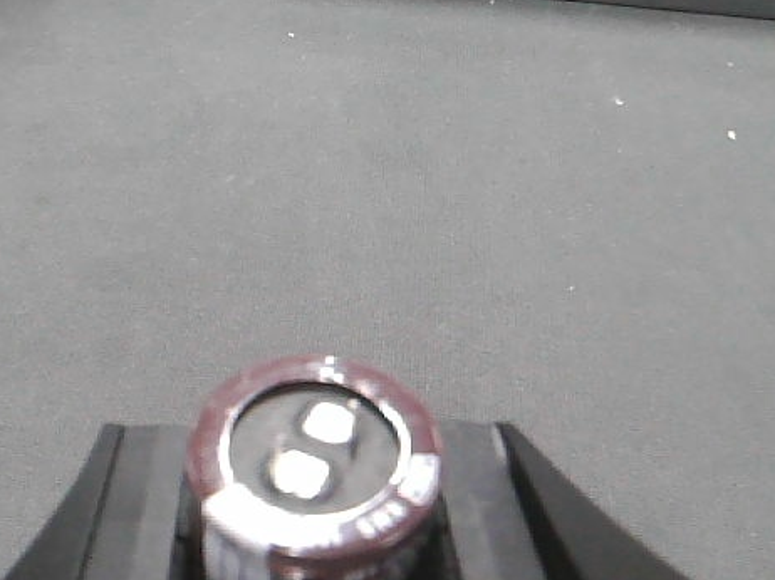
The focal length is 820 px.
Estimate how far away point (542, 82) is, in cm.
75.8
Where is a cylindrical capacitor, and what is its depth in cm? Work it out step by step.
Pixel: (312, 453)
Edge pixels: (193, 523), (430, 523)
Apparent span = 430 - 193 = 237 px
Real span ~ 2.6 cm
Distance from the camera = focal length * real span / apparent span = 820 * 2.6 / 237 = 9.0 cm
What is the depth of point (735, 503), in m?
0.464
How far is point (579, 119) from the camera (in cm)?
72.0
